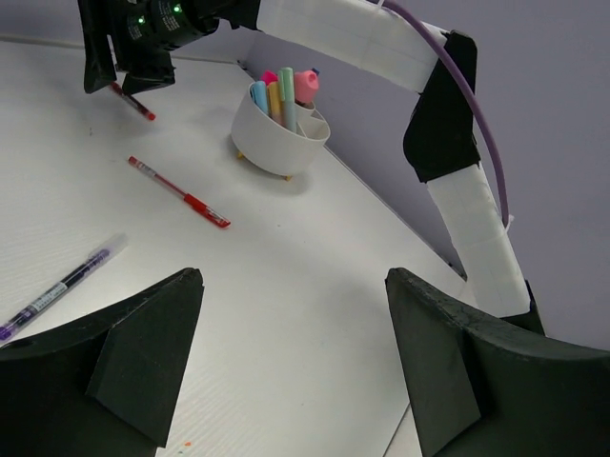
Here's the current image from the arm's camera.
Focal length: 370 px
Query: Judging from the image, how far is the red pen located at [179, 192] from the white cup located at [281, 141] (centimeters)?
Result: Roughly 17.4 cm in a straight line.
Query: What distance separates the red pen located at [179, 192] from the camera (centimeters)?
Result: It's 47.1 cm away.
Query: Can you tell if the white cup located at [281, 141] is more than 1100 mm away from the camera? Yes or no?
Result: no
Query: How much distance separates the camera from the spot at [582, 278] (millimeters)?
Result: The spot at [582, 278] sits about 671 mm away.
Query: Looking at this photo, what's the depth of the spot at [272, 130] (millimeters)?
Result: 547 mm from the camera.
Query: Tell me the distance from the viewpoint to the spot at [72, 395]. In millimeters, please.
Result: Close to 69 mm.
